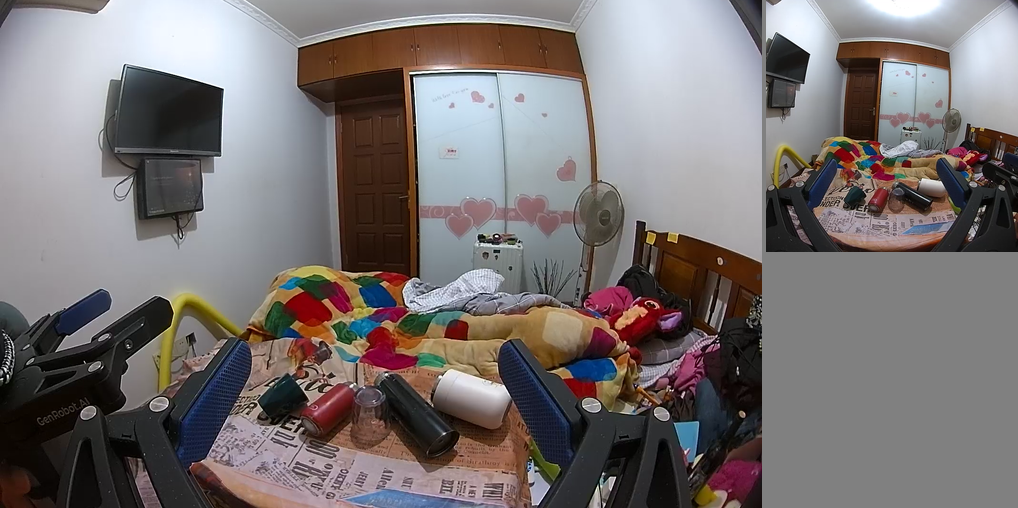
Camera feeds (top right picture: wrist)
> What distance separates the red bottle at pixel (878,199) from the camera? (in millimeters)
The depth is 414 mm.
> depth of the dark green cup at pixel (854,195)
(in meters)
It's roughly 0.415 m from the lens.
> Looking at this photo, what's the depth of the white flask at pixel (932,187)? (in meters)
0.482 m or so.
